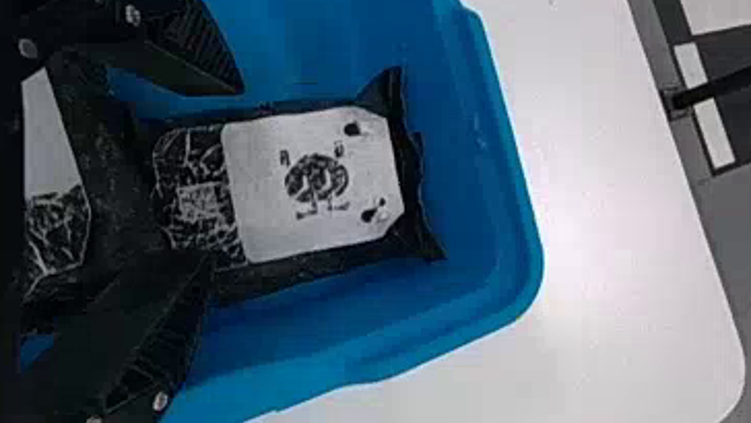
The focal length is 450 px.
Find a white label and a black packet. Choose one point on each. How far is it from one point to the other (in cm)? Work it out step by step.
White label: at (316, 201), depth ~ 17.9 cm
Black packet: at (186, 164), depth ~ 16.9 cm
Offset across the image ~ 5.0 cm
Depth offset = 17.9 - 16.9 = 1.0 cm
Total distance = sqrt(offset across the image**2 + depth offset**2) = sqrt(5.0**2 + 1.0**2) = 5.1 cm
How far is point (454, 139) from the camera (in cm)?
17.8
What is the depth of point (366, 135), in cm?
18.4
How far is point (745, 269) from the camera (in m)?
1.35
